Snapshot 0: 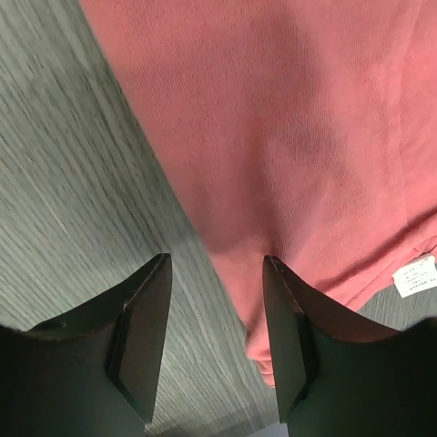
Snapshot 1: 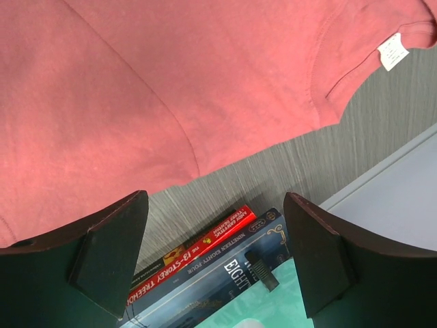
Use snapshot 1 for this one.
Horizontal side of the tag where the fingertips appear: left
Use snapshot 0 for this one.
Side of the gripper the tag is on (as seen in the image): right
